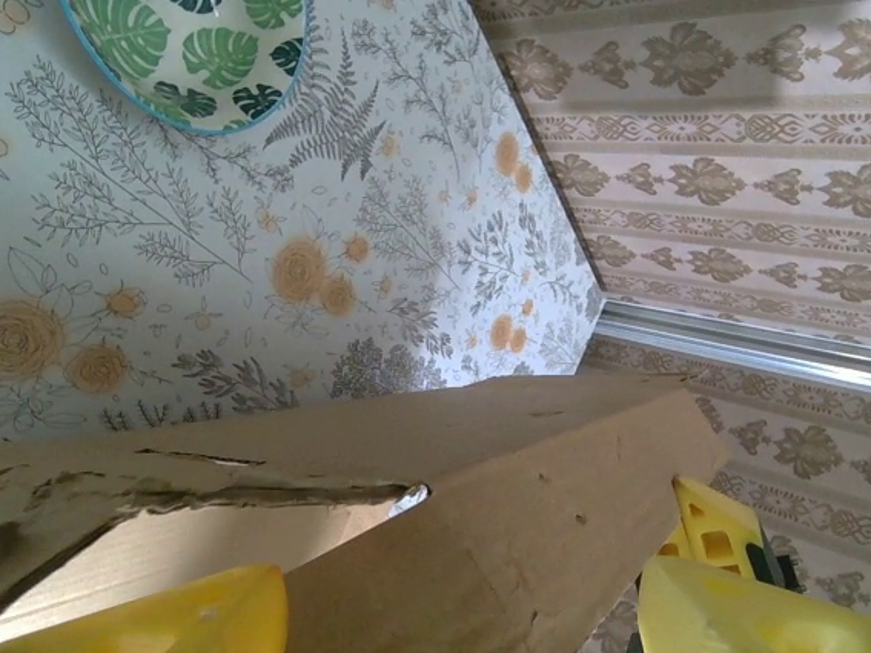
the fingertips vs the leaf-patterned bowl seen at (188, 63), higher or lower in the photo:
Lower.
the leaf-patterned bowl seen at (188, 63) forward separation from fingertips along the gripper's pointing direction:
28 centimeters.
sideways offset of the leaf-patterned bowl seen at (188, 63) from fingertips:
14 centimeters left.
